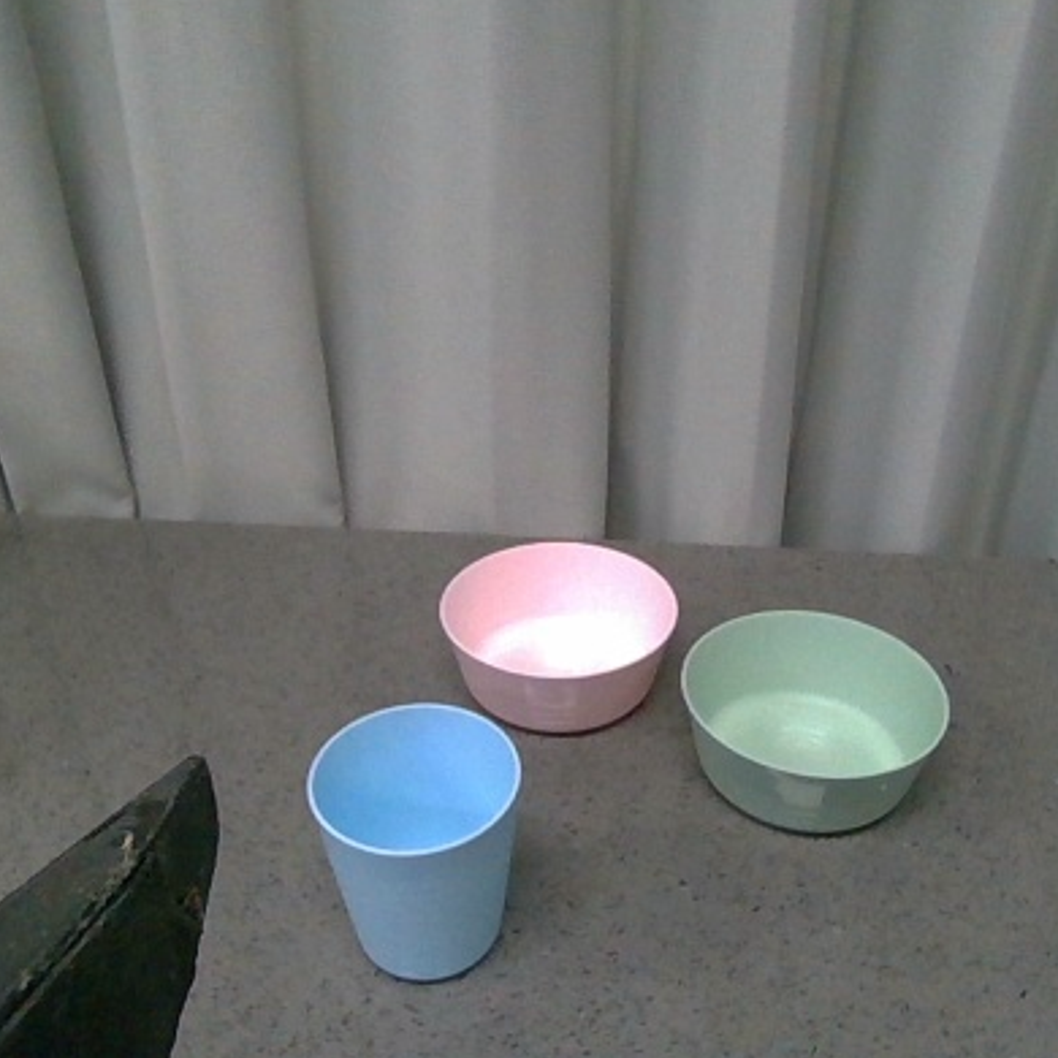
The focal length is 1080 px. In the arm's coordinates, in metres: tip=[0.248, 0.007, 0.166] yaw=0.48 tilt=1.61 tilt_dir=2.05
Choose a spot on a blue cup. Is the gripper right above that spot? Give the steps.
Blue cup: pixel (413, 788)
Where the gripper would land: below the image
Gap right in the image: about -0.070 m
Gap up in the image: about 0.265 m
Image right, in the arm's axes = (cos(yaw), sin(yaw)) = (cos(0.48), sin(0.48)) = (0.887, 0.462)
Image up, in the arm's axes = (-sin(yaw), cos(yaw)) = (-0.462, 0.887)
Move = gap right * image right + gap up * image up = -0.070 * (0.887, 0.462) + 0.265 * (-0.462, 0.887) = (-0.185, 0.203) m
Target = tip + move = (0.248, 0.007) + (-0.185, 0.203) = (0.063, 0.210) m
Length of the move = sqrt((-0.185)^2 + 0.203^2) = 0.275 m
Lined up (within 0.02 m)? 0.275 >= 0.02, so no
